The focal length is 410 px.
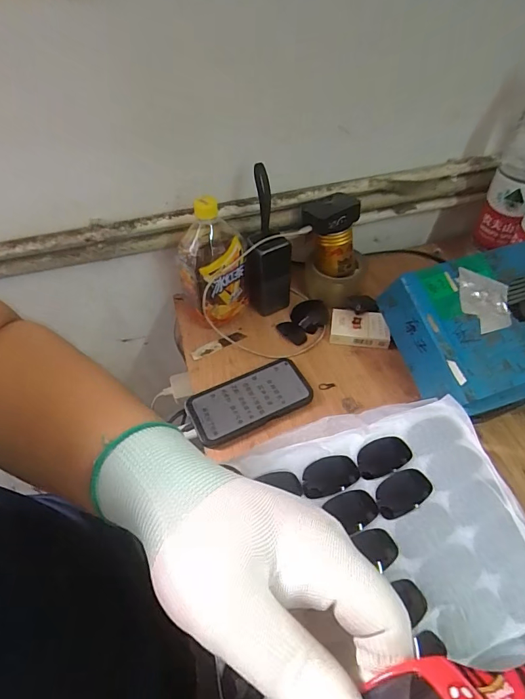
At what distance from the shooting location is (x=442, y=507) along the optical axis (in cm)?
36.4

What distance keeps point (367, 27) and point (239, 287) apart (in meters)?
0.358

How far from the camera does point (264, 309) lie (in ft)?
2.302

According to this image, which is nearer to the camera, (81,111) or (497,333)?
(81,111)

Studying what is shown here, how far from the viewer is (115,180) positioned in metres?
0.528

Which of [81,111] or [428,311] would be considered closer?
[81,111]

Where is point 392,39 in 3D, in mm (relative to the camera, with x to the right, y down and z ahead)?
(121, -287, 378)

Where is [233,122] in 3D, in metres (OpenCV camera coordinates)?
(-0.037, -0.291, 0.523)

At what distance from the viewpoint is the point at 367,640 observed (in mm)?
155

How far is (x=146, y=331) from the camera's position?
78.0cm

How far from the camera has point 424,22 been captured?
0.385m

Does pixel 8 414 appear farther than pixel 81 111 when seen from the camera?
No

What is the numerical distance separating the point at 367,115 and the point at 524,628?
1.835 ft

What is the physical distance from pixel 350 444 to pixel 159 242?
1.361 ft

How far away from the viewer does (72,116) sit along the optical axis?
0.439m

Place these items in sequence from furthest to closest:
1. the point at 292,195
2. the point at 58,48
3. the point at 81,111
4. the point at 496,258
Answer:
the point at 292,195, the point at 496,258, the point at 81,111, the point at 58,48

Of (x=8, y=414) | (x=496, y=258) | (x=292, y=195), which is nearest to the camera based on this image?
(x=8, y=414)

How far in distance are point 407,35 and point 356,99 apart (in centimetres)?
9.4

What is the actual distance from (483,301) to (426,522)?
299 mm

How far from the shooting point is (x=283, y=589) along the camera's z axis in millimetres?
162

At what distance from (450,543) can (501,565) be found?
0.040 metres

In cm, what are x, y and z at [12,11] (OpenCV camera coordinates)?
(-23.2, -31.3, 37.8)

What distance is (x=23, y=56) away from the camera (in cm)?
39.6
